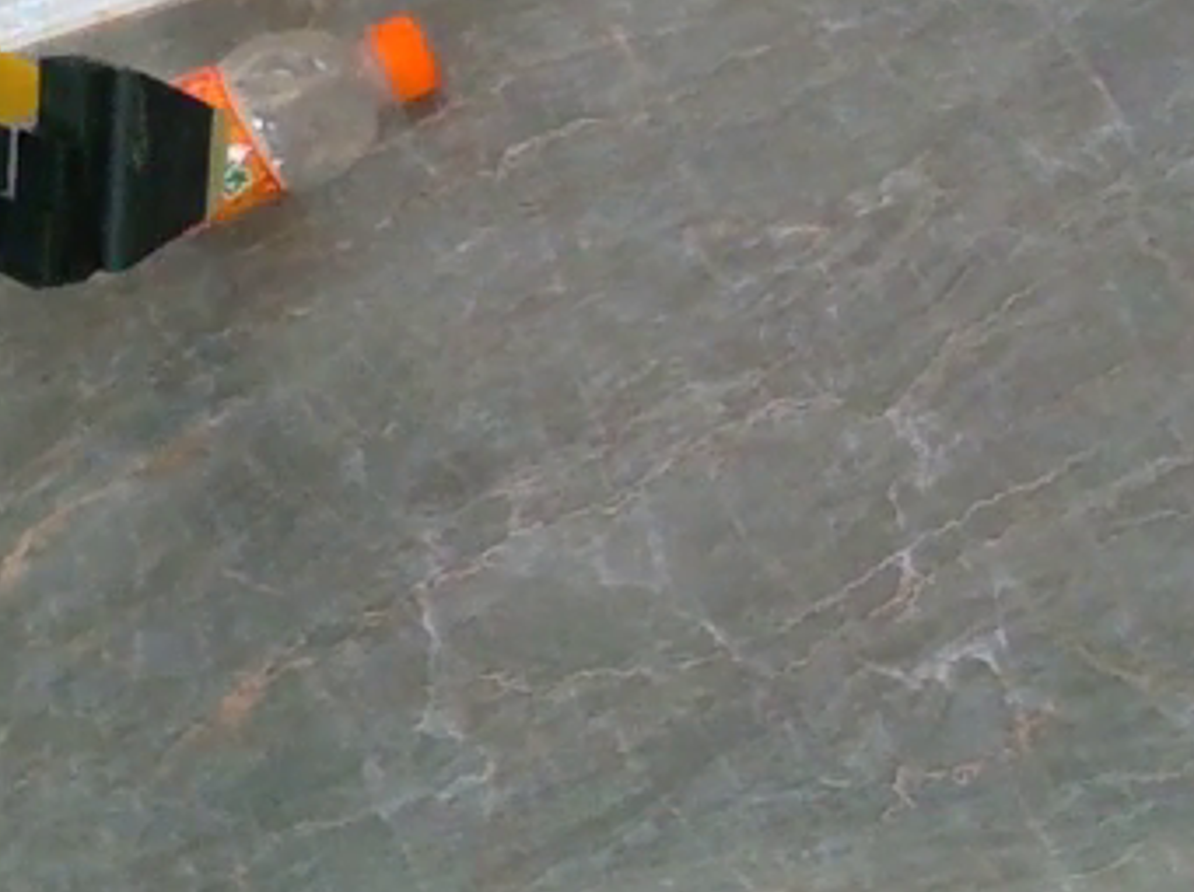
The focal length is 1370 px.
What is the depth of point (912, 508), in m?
0.368
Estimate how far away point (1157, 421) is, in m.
0.361
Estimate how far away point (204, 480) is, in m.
0.450
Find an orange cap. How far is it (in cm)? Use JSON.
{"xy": [400, 50], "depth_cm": 49.9}
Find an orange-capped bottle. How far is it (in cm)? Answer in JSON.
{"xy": [302, 96], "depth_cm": 48.7}
